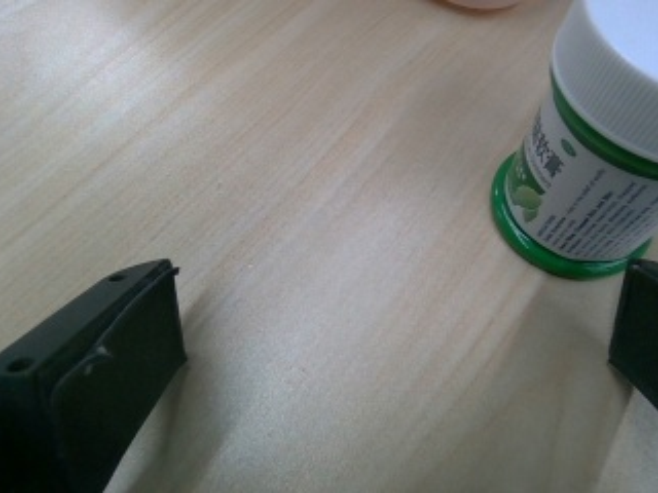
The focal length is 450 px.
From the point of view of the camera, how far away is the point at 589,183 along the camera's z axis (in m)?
0.079

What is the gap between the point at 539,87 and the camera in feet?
0.423

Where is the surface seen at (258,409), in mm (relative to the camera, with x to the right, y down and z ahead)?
(-14, 33, 92)

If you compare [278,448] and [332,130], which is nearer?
[278,448]

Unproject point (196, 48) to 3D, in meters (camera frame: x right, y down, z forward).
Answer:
(-0.041, -0.062, 0.140)

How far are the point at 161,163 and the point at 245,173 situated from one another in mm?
23

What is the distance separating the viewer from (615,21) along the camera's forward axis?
0.205ft

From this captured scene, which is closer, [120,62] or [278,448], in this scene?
[278,448]

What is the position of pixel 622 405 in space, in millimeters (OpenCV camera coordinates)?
(61, 33, 89)

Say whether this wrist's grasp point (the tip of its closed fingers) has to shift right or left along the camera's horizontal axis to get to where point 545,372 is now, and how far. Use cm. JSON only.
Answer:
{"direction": "right", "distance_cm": 3.1}

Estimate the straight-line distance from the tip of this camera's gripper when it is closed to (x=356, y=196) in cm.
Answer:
2.2

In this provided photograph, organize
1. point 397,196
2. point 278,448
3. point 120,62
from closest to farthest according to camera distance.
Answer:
point 278,448, point 397,196, point 120,62

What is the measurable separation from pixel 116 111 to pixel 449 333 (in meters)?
0.109

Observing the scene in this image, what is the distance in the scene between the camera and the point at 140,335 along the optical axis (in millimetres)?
74

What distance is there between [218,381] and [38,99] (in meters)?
0.101

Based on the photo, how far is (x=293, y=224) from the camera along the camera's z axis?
4.37 inches

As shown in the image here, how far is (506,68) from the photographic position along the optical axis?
5.22 inches

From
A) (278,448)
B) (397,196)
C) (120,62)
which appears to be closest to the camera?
(278,448)

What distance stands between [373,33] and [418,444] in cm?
12.0

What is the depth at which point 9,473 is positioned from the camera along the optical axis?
5.8cm

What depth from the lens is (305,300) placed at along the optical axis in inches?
4.01

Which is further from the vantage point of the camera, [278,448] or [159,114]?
[159,114]

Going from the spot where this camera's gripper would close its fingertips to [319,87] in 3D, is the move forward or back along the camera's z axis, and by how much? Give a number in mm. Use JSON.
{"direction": "forward", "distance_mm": 19}

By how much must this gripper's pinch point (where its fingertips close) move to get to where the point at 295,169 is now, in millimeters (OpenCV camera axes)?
(-24, -28, 5)

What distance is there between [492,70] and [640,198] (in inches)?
2.85

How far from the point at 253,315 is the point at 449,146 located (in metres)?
0.068

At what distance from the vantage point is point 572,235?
93mm
